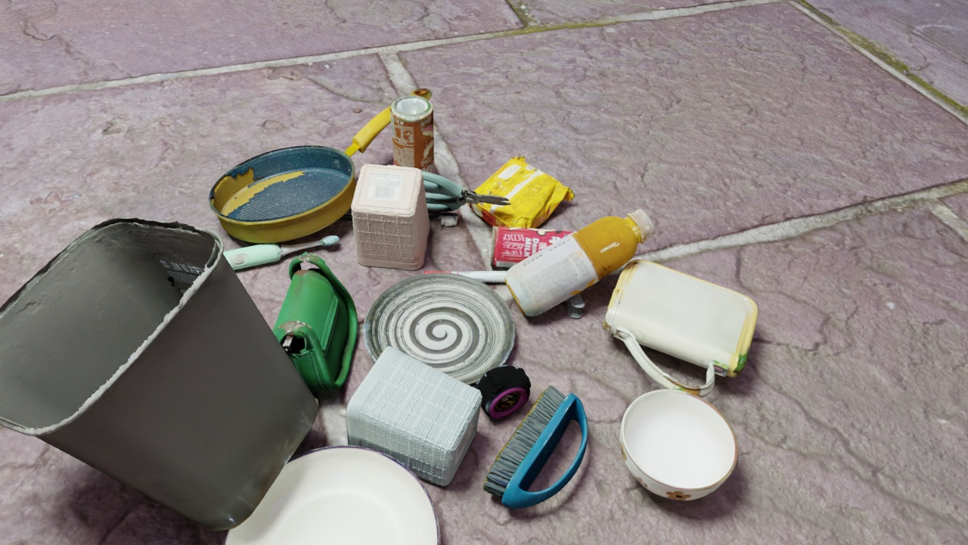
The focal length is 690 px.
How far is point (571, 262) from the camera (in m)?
0.812
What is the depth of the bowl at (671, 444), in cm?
70.0
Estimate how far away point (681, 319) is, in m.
0.769
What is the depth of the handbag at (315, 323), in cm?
75.8
